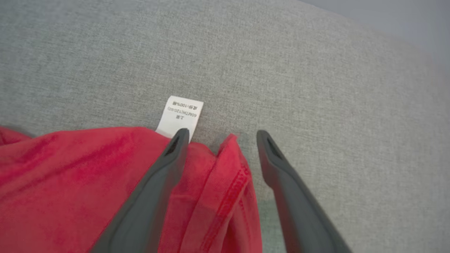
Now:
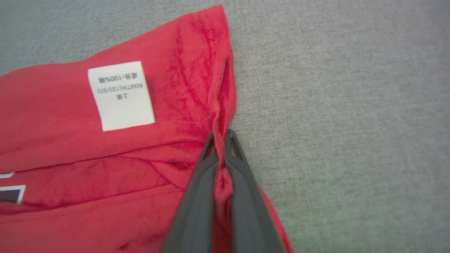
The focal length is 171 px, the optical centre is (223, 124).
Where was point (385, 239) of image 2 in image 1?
out of view
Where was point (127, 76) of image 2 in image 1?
moved
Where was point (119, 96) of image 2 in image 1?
moved
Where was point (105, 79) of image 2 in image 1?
moved
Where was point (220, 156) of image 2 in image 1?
moved
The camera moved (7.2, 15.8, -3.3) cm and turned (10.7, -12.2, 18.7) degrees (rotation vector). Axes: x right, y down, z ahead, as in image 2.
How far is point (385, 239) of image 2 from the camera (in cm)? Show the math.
Same point in image 1: out of view, so can't triangulate
Estimated depth ≈ 7.6 cm
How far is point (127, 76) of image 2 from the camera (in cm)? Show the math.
Same point in image 1: it moved, so can't triangulate
Estimated depth ≈ 8.3 cm
